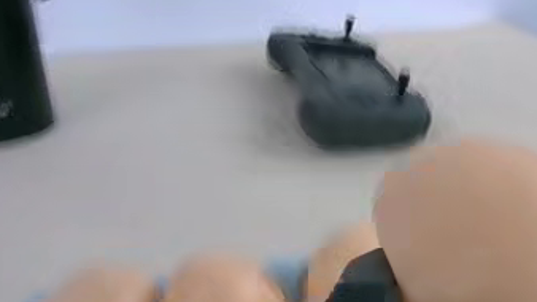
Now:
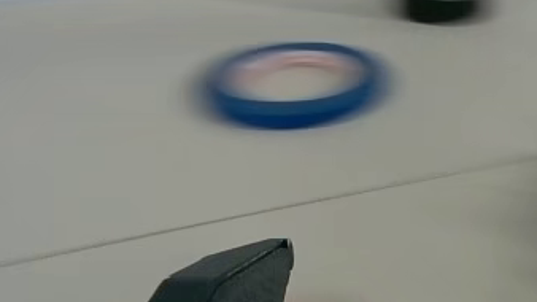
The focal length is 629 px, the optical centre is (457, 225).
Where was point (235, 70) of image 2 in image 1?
out of view
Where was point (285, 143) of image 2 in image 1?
out of view
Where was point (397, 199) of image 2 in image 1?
out of view
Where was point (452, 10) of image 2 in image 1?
out of view
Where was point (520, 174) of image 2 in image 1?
out of view
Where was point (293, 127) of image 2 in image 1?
out of view
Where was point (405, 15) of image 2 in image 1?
out of view
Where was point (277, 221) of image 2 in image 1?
out of view
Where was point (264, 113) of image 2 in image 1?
out of view
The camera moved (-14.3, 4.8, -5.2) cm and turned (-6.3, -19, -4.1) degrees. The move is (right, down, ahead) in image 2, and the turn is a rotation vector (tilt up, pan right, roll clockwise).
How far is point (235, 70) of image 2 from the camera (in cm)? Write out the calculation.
In image 1: out of view, so can't triangulate
Depth by eye ≈ 40.7 cm
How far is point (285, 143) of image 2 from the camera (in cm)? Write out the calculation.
In image 1: out of view, so can't triangulate
Depth by eye ≈ 34.3 cm
